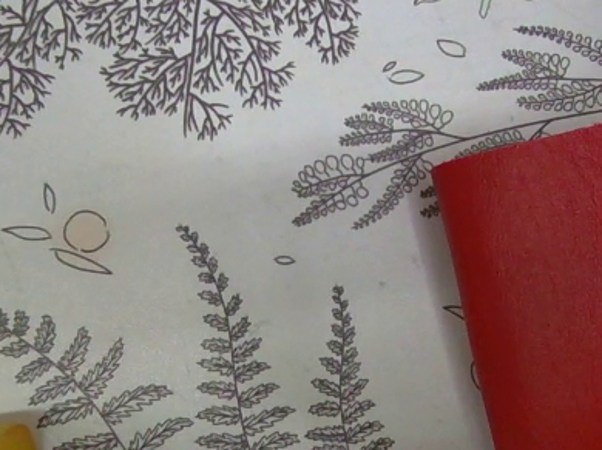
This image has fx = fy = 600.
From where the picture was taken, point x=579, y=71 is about 4 inches away.
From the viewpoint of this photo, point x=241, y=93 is 4 inches away.
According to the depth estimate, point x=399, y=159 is 4 inches from the camera.
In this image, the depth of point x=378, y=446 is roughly 4 inches.
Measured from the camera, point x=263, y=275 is 4 inches away.
